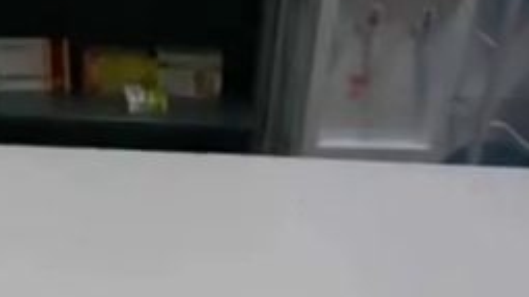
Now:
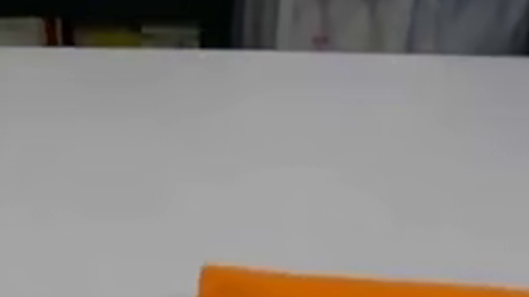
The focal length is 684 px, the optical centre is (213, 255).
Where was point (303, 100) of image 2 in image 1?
[427, 268]
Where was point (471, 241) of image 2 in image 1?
out of view
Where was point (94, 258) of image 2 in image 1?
out of view
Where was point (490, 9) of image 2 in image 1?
out of view
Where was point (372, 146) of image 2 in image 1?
out of view
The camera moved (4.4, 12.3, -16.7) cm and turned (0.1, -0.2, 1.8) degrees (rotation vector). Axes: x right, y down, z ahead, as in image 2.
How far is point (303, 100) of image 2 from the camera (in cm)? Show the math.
Same point in image 1: (427, 268)
Lens distortion: small
Corrected for the turn = (427, 268) rotated by (-0.1, 0.2, -1.8) degrees = (430, 262)
Shift in y = 262 - 100 = 162 px
Pixels from centre = 262 - 255 = 7 px
Depth = (focal length * move down - pixels from centre * move ahead) / shift = (684 * 12.3 - 7 * (-16.7)) / 162 = (8413.2 - (-116.9)) / 162 = 8530.1 / 162 = 52.7 cm
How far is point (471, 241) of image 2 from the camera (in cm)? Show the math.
Same point in image 1: out of view, so can't triangulate
Depth by eye: about 34.9 cm
